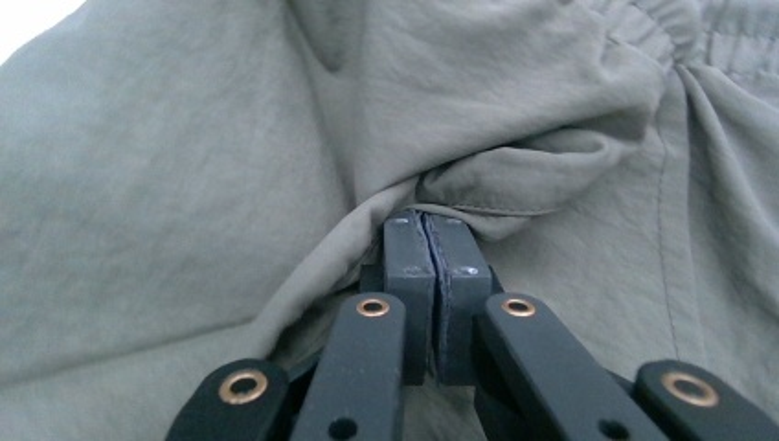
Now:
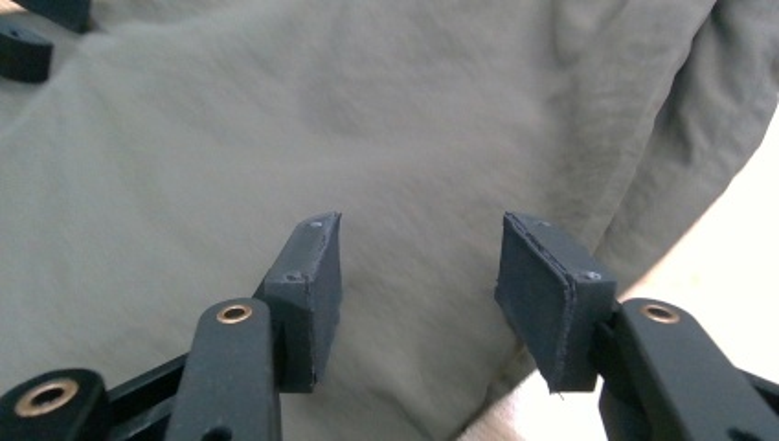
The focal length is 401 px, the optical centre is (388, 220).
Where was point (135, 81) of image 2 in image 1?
out of view
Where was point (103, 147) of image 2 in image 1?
out of view
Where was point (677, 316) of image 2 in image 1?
on the gripper
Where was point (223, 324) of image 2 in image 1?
on the gripper
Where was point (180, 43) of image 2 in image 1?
out of view
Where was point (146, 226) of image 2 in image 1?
out of view
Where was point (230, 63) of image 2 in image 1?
out of view
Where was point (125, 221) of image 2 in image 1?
out of view
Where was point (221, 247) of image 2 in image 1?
out of view
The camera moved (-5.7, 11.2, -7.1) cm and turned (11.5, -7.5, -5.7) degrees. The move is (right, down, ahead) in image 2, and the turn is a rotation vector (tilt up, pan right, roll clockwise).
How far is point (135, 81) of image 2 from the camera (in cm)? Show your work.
Match in image 1: out of view, so can't triangulate
Depth ≈ 18.1 cm
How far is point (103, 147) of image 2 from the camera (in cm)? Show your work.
Match in image 1: out of view, so can't triangulate
Depth ≈ 17.0 cm
